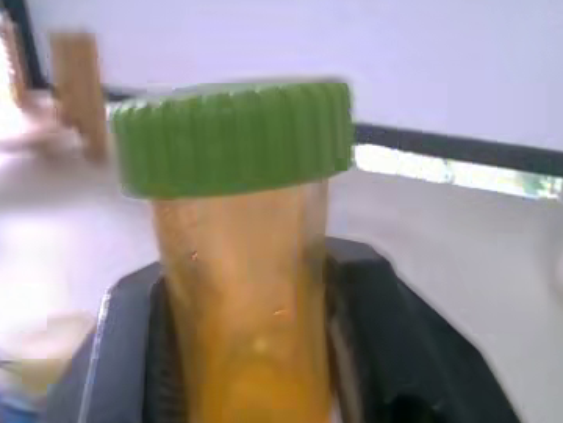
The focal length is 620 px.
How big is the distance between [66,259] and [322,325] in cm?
40.3

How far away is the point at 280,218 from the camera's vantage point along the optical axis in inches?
3.11

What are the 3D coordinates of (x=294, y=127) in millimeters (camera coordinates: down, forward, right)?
(-10, 74, 1)

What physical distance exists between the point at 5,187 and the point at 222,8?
0.349 m

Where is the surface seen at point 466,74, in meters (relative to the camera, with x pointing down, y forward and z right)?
(-0.133, 0.646, 0.180)

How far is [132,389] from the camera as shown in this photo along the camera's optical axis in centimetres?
6.4

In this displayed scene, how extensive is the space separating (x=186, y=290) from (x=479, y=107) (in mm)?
617

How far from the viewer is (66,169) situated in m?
0.610

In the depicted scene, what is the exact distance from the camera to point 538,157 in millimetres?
636

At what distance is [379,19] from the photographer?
0.666 meters

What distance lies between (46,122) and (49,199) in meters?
0.137

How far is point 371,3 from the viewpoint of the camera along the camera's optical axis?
66.3 centimetres

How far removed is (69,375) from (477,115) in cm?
64.0

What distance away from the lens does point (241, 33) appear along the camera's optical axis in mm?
756

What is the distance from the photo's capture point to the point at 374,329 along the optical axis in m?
0.073

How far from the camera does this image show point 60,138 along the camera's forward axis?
66.7cm

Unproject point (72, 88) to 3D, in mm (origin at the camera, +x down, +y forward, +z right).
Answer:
(-127, 618, -215)

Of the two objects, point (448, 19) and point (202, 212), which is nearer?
point (202, 212)

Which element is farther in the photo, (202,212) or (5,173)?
(5,173)

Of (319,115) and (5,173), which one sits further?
(5,173)

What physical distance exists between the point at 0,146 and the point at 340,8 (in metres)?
0.387
